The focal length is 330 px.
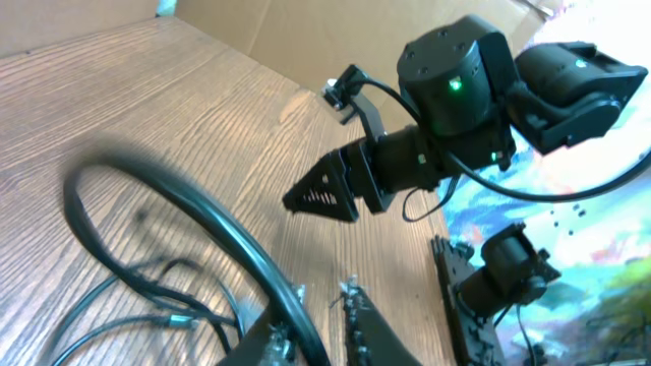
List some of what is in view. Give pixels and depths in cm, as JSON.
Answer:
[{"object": "cardboard wall", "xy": [305, 31], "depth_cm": 83.2}]

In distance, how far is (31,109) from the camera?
0.415 m

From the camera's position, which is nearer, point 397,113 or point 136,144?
point 136,144

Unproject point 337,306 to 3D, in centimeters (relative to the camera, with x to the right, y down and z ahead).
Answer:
(1.3, 15.8, 42.3)

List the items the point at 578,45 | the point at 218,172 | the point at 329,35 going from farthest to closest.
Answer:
the point at 329,35 → the point at 218,172 → the point at 578,45

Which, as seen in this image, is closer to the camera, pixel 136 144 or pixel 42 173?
pixel 42 173

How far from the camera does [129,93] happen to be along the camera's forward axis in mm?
533

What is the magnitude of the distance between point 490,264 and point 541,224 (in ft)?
0.279

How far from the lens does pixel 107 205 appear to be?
36.9 cm

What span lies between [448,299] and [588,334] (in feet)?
4.651

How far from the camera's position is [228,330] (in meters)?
0.335

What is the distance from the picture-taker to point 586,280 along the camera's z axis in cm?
133.0

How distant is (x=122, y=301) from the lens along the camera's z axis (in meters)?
0.307

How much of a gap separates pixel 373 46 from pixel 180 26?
48.3cm

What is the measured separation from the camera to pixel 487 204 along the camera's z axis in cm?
105.8

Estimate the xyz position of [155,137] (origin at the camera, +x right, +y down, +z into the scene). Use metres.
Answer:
(-0.254, -0.068, 0.487)

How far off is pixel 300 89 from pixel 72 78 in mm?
511

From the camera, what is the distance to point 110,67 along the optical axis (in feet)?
1.827
